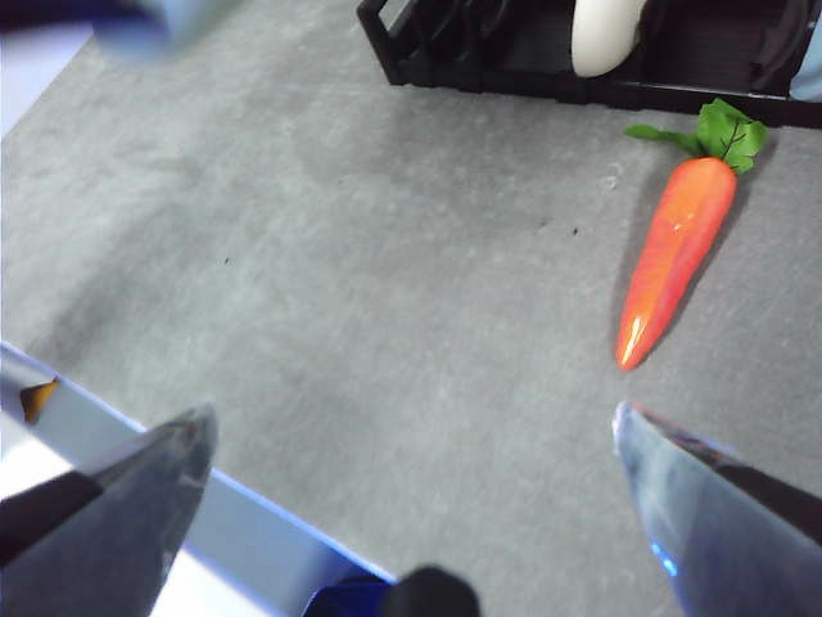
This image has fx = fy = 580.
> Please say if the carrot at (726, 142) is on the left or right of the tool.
right
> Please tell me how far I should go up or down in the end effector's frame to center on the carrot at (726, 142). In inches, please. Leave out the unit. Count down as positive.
-1.4
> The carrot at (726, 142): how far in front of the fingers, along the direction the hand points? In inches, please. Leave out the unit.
10.5
